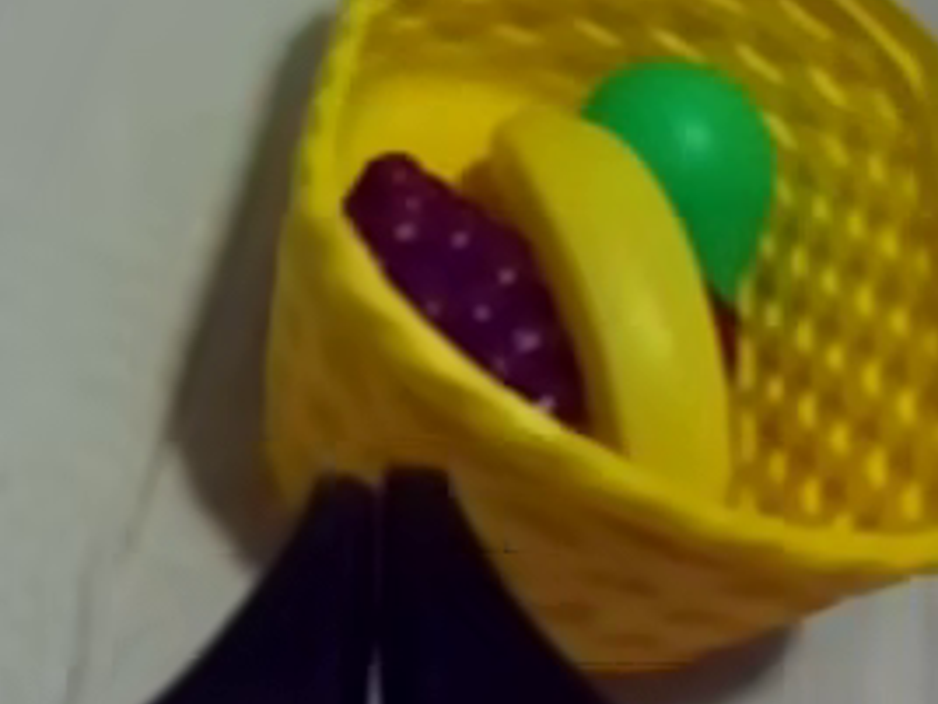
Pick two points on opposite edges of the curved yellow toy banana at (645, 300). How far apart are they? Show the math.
True size ≈ 3.5 cm
Opposite edges: (570, 332), (699, 278)
Size in pixels = √((699 - 570)² + (332 - 278)²) = 140 px
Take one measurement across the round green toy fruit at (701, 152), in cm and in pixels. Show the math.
True size ≈ 6.4 cm
Opposite edges: (638, 63), (762, 236)
Size in pixels = √((762 - 638)² + (236 - 63)²) = 213 px
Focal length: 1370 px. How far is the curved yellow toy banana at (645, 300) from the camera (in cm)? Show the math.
Distance = focal length · true size / size in pixels = 1370 · 3.5 / 140 = 34.2 cm
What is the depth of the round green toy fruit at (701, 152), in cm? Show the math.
Distance = focal length · true size / size in pixels = 1370 · 6.4 / 213 = 41.2 cm
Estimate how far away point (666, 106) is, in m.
0.390
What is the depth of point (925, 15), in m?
0.622
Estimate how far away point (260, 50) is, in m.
0.419
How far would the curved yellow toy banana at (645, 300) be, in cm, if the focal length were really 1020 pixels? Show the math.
Distance = focal length · true size / size in pixels = 1020 · 3.5 / 140 = 25.5 cm
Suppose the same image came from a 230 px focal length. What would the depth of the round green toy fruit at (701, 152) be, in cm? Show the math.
Distance = focal length · true size / size in pixels = 230 · 6.4 / 213 = 6.9 cm
